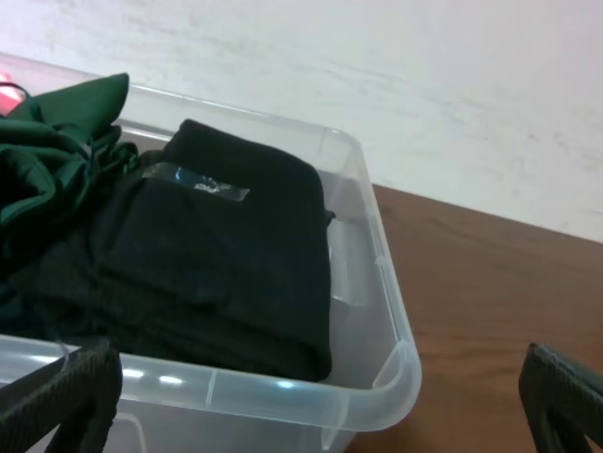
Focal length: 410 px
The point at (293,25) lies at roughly 0.53 metres from the camera.
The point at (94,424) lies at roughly 0.09 metres from the camera.
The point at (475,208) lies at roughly 0.64 metres from the camera.
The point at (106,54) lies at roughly 0.57 metres from the camera.
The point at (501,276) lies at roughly 0.49 metres from the camera.
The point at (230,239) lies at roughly 0.21 metres from the camera.
